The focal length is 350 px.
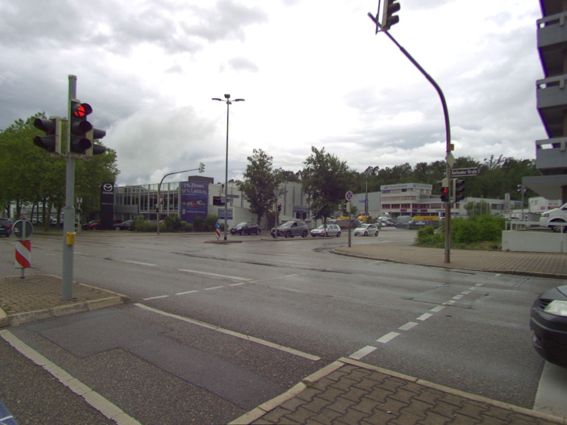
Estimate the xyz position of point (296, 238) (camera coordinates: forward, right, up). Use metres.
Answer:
(30.98, 1.05, -2.18)

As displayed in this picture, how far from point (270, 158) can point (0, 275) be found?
4234 cm

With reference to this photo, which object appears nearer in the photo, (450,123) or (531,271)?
(531,271)

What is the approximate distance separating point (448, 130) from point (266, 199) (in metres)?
37.1

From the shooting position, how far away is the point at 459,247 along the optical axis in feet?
64.5

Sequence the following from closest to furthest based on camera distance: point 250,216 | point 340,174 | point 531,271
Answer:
point 531,271, point 250,216, point 340,174

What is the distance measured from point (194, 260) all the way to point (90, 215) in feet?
179

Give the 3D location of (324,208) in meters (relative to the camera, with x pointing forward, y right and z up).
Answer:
(56.69, 6.46, 0.67)

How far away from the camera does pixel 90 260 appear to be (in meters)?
12.2

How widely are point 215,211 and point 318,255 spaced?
36.6 meters

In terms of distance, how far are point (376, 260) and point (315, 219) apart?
52.7 meters

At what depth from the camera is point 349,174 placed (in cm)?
5670

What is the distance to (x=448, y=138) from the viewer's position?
13.7m

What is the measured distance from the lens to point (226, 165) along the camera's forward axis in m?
25.8

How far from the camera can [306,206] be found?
64.5m

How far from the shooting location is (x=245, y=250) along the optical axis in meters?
17.9

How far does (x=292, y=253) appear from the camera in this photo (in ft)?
56.8

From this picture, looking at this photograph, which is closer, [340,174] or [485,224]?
[485,224]

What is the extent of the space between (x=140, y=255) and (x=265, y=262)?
17.9ft

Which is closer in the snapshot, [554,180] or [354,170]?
[554,180]

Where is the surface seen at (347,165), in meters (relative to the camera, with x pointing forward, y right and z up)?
(59.77, 10.55, 7.69)

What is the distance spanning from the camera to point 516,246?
1729 centimetres

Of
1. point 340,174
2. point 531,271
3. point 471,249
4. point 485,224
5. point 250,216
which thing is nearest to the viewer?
point 531,271
